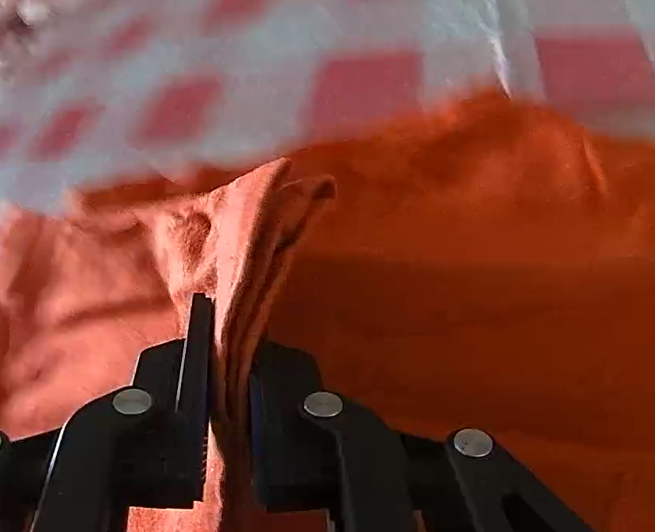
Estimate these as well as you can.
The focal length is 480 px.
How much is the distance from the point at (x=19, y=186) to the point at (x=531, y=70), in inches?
13 inches
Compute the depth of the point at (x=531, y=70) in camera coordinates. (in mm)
185 millimeters
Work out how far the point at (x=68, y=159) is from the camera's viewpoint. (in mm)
274 millimeters
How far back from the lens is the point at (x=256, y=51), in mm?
261 millimeters
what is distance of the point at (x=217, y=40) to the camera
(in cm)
28 centimeters
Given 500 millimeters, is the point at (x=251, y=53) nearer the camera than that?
yep
